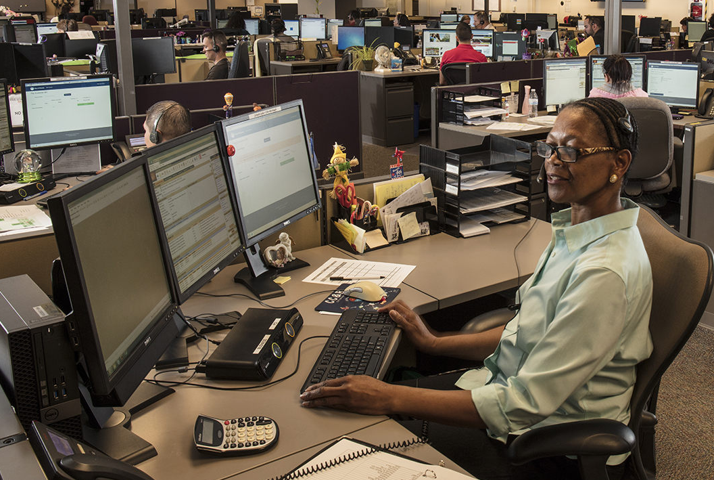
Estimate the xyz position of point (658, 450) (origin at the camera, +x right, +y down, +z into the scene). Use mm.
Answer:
(1033, 722, 2164)

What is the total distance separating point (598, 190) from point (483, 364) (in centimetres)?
74

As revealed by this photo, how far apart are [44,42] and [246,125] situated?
16.7 feet

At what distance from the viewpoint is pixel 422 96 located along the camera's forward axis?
24.8 ft

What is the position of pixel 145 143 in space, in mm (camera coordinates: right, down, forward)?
(-1058, -482, 3137)

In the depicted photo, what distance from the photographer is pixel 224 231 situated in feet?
5.46

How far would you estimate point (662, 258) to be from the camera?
4.46 ft

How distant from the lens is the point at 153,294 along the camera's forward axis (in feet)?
4.13

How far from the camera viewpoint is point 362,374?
4.51 feet

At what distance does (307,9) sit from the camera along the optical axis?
14949mm

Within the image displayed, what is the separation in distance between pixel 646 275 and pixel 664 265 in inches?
3.8

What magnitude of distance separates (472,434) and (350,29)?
743 cm

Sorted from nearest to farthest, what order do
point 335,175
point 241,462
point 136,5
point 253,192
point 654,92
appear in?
1. point 241,462
2. point 253,192
3. point 335,175
4. point 654,92
5. point 136,5

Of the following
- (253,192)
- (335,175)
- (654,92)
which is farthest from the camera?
(654,92)

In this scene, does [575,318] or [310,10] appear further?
[310,10]

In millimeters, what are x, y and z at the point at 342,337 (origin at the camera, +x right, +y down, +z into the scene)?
(-35, 235, 1521)

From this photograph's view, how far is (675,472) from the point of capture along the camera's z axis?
2.06 m

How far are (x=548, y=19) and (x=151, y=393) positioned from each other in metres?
11.4

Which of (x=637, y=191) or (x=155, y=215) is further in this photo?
(x=637, y=191)

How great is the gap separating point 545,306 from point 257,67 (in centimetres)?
568

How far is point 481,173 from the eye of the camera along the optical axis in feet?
7.98

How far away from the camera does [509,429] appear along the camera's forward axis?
1.27 m

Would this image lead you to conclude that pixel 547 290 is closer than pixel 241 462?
No
